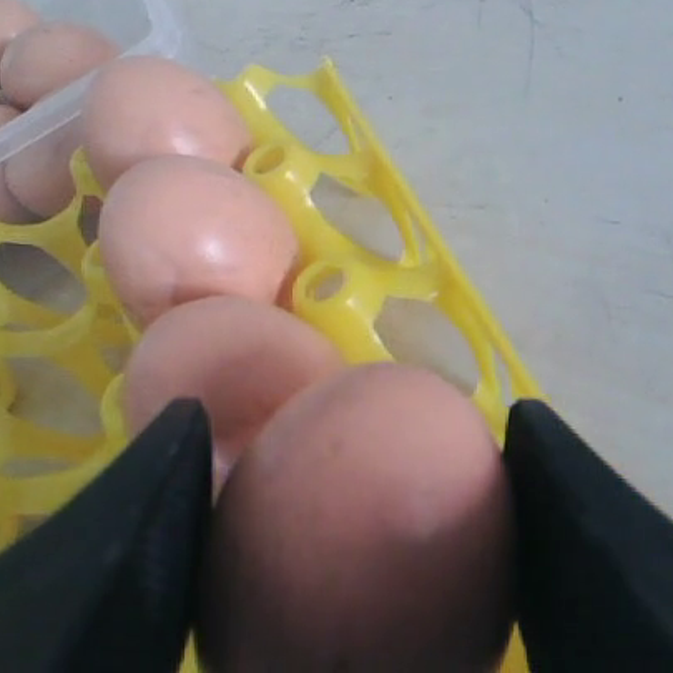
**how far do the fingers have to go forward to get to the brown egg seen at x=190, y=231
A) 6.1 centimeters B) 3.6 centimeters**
A

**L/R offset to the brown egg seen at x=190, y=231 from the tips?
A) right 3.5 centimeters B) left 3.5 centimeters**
B

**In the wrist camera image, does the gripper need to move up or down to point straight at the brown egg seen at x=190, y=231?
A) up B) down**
A

